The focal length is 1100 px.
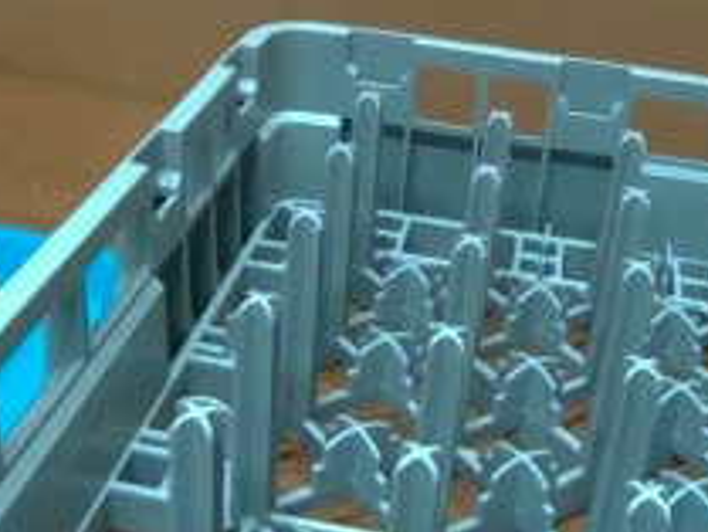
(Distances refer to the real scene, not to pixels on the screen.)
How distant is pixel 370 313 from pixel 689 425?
0.131m

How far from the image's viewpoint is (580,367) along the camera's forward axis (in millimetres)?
418

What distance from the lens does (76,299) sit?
0.313 meters

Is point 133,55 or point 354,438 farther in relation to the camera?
point 133,55

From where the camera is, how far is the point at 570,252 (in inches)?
19.30

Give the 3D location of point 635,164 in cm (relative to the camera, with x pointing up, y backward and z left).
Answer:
(4.3, -45.1, -11.7)

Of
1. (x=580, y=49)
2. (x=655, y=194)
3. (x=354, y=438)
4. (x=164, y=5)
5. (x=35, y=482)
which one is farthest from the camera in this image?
(x=164, y=5)

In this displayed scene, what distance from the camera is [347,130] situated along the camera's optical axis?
0.497 metres

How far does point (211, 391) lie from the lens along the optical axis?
404 mm

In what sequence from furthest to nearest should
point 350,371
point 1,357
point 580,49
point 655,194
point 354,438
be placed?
1. point 580,49
2. point 655,194
3. point 350,371
4. point 354,438
5. point 1,357

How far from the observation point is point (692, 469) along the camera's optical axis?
385 millimetres

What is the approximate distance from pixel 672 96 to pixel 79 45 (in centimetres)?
36.2

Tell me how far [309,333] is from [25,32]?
383 millimetres

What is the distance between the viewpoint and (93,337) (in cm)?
32.7

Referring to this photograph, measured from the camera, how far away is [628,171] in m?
0.457

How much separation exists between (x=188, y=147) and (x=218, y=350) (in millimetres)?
76

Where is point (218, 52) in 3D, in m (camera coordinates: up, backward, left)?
(0.123, -0.631, 0.077)

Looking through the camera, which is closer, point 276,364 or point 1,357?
point 1,357

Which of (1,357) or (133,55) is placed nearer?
(1,357)

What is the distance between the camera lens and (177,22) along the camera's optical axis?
2.067 feet

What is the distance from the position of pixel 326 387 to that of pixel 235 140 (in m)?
0.109

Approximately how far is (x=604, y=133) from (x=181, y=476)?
10.91 inches

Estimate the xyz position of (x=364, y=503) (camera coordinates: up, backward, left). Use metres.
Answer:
(-0.073, -0.350, -0.004)
